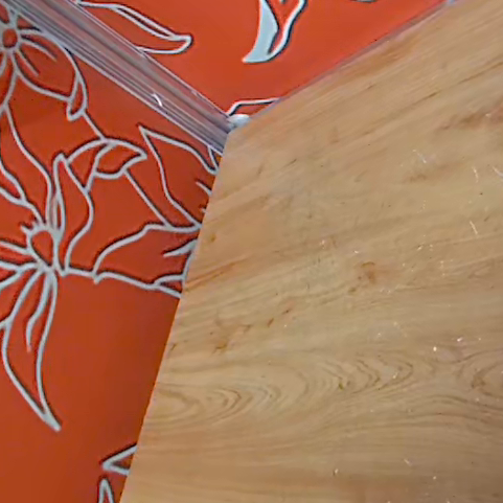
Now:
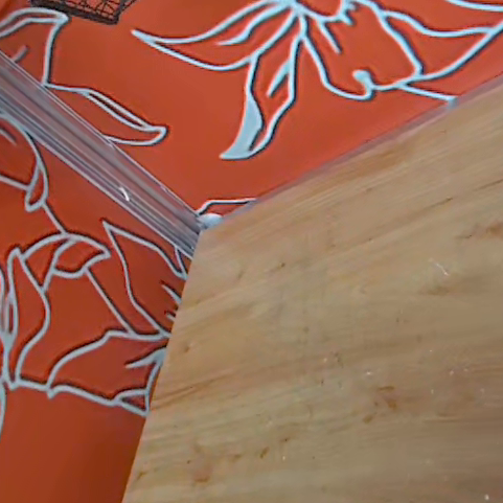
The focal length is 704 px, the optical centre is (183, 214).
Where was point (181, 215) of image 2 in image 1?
[212, 117]
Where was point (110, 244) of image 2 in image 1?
[146, 146]
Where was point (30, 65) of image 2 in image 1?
out of view
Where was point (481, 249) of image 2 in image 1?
[456, 139]
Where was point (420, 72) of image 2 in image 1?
out of view
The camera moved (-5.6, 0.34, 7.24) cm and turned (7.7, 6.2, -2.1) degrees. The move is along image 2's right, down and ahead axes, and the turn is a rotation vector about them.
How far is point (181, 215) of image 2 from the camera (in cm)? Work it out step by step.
Same point in image 1: (212, 117)
Lens distortion: small, but non-square pixels can throw off triangulation
Depth ≈ 84.2 cm
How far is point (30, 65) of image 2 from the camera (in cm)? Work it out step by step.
Same point in image 1: out of view, so can't triangulate
Depth ≈ 74.8 cm
